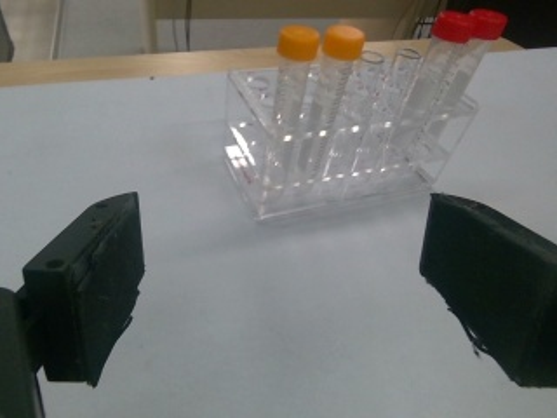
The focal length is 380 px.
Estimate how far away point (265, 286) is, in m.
0.225
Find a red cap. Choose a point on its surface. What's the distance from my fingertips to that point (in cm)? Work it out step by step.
Where the fingertips would meet: pixel (276, 215), depth ~ 11.2 cm
Red cap: pixel (451, 25), depth ~ 20.8 cm
Forward = object depth - fingertip depth = 20.8 - 11.2 = 9.6 cm
Right of the fingertips ~ 10.6 cm
Down from the fingertips ~ -10.4 cm
Distance = sqrt(forward**2 + right**2 + down**2) = sqrt(9.6**2 + 10.6**2 + (-10.4)**2) = 17.7 cm
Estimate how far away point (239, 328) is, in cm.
20.5
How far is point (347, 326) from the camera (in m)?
0.211
